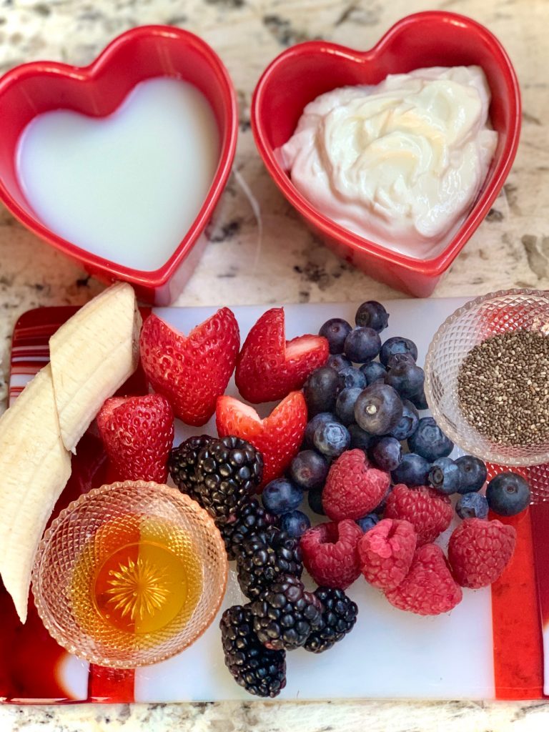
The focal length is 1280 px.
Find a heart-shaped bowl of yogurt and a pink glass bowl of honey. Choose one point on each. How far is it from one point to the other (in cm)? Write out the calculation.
Heart-shaped bowl of yogurt: at (392, 143), depth ≈ 45.8 cm
Pink glass bowl of honey: at (129, 575), depth ≈ 44.9 cm
Gap in the image plane ≈ 17.9 cm
Depth gap = 45.8 - 44.9 = 0.9 cm
Distance = √(gap in the image plane² + depth gap²) = √(17.9² + 0.9²) = 17.9 cm
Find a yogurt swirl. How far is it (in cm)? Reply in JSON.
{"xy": [396, 156], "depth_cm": 45.9}
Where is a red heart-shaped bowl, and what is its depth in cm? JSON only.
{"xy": [372, 68], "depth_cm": 47.6}
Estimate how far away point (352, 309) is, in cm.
48.3
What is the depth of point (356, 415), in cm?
43.9
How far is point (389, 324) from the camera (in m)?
0.479
